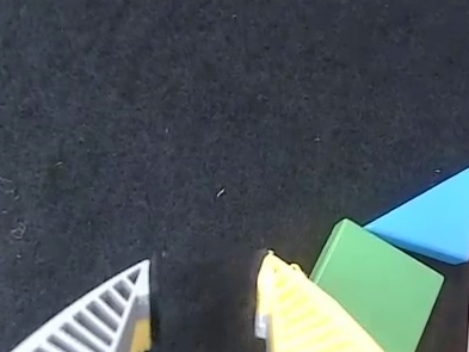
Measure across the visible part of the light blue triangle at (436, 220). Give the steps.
Physical size ≈ 2.4 cm
Endpoints: (420, 193), (460, 262)
Apparent size = √((460 - 420)² + (262 - 193)²) = 80 px
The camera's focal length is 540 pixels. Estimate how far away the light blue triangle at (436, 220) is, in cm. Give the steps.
Depth = focal length × physical size / apparent size = 540 × 2.4 / 80 = 16.2 cm
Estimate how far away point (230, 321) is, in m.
0.161
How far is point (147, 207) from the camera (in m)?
0.169
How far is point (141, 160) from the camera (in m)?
0.173
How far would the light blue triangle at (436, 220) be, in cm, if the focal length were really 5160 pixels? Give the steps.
Depth = focal length × physical size / apparent size = 5160 × 2.4 / 80 = 154.8 cm
